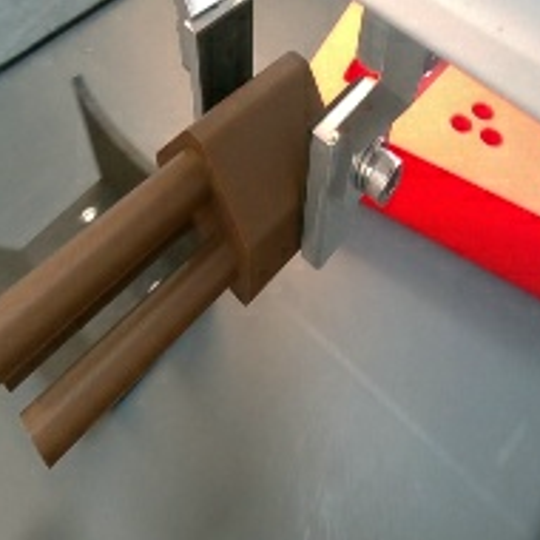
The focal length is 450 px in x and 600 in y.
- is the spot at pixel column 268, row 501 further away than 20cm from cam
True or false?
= True
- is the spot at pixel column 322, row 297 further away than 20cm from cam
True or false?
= True
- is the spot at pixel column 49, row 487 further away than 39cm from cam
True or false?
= False
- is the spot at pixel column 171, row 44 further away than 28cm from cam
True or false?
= True
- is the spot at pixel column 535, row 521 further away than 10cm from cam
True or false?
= True
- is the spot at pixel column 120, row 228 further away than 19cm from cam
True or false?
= False
